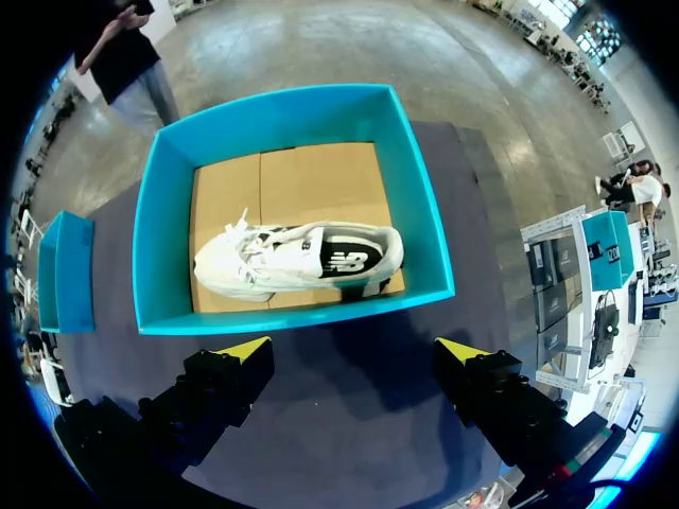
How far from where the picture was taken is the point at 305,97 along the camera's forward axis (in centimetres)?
24.3

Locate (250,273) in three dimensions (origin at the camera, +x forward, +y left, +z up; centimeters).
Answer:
(22.8, 11.4, -1.4)

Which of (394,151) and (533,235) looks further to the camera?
(533,235)

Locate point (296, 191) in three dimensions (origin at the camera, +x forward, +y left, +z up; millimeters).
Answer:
(348, 95, 114)

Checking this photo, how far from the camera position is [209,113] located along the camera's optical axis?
216mm

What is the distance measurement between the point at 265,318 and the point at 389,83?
1.978 metres

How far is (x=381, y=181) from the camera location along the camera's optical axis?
1.203 feet

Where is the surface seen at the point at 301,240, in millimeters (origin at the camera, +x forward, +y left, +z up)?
(232, 56, 22)

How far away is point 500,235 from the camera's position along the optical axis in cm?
39.0

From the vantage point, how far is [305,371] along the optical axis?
0.311 meters

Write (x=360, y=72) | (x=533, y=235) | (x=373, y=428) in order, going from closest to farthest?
(x=373, y=428) < (x=533, y=235) < (x=360, y=72)

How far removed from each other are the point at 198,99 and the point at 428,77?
2.089 meters

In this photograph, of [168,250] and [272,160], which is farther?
[272,160]

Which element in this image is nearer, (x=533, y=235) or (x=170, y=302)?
(x=170, y=302)

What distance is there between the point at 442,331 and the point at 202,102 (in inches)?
87.73

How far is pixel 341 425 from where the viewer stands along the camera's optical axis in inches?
11.89

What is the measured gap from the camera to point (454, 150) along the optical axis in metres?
0.405

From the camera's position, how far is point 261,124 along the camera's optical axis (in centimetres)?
27.7

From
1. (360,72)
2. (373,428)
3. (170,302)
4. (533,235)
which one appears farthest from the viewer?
(360,72)

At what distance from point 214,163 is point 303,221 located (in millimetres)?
222

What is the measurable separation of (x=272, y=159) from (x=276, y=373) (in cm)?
36.2

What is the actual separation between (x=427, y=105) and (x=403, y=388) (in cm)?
187.7

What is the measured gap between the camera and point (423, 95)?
1419 millimetres
